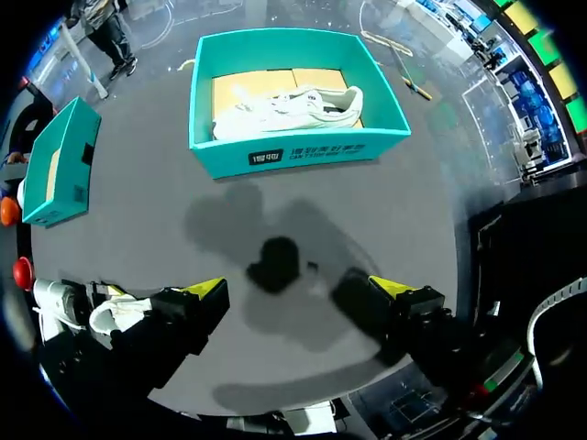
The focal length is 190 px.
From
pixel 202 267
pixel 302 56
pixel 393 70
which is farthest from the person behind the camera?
pixel 393 70

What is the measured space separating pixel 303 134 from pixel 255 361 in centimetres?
44.7

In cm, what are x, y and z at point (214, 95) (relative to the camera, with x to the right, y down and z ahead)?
(-19.3, -27.7, 37.3)

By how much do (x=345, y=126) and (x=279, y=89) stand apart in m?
0.196

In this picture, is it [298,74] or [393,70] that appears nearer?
[298,74]

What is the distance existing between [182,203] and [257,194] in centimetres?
15.7

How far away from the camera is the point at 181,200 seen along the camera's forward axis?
0.344 meters

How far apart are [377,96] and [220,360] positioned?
667 mm

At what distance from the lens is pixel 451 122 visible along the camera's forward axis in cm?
164.4

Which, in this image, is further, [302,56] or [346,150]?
[302,56]

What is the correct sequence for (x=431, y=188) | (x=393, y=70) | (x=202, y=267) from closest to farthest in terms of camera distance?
(x=202, y=267)
(x=431, y=188)
(x=393, y=70)

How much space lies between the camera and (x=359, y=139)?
29.7 cm

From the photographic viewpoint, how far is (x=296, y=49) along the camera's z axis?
1.145 ft

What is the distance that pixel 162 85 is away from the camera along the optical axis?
0.362m

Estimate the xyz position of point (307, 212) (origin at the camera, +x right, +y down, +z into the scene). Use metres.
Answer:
(0.024, 0.000, 0.384)

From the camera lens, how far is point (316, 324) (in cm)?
35.7

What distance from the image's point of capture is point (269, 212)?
37.1 cm

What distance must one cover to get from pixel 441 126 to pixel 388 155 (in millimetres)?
1998

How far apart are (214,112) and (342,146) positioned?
292mm

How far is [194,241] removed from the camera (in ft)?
1.113

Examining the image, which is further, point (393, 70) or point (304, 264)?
point (393, 70)

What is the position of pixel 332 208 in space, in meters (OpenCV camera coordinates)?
(0.076, -0.007, 0.393)

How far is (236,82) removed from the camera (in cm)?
38.6
